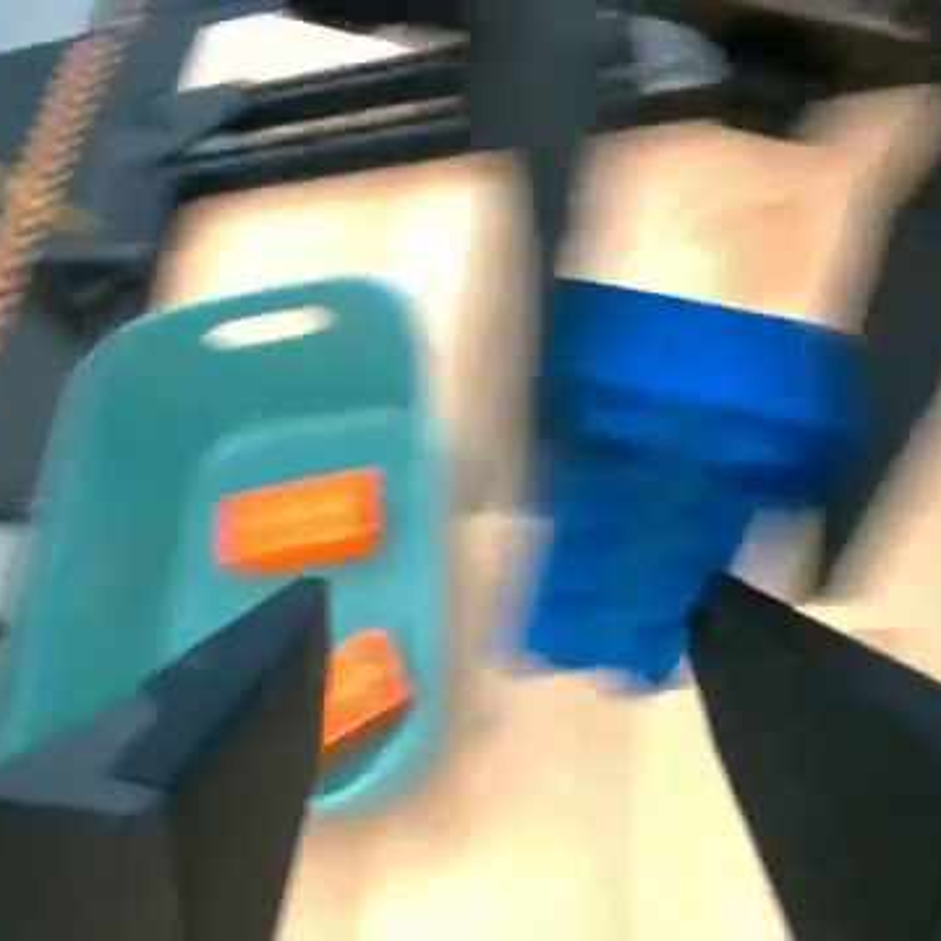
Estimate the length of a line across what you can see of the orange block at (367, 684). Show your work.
True span ≈ 4.1 cm
Endpoints: (367, 631), (367, 738)
Apparent span = 738 - 631 = 107 px
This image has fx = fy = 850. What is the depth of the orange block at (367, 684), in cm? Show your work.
Distance = focal length · true span / apparent span = 850 · 4.1 / 107 = 32.6 cm
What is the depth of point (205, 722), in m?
0.07
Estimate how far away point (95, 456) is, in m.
0.34
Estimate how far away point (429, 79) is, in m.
0.48
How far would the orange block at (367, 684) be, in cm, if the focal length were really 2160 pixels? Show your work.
Distance = focal length · true span / apparent span = 2160 · 4.1 / 107 = 82.8 cm
